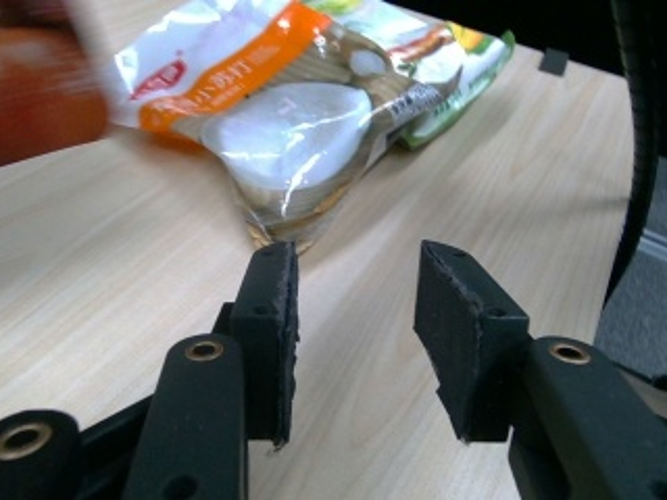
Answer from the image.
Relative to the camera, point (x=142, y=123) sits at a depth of 26.0 centimeters.
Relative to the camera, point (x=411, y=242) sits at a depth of 23.9 centimeters.
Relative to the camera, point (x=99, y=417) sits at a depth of 16.4 centimeters.
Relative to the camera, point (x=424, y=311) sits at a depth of 10.9 centimeters.
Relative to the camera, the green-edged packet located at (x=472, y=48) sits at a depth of 29.3 centimeters.
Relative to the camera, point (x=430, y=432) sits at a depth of 17.4 centimeters.
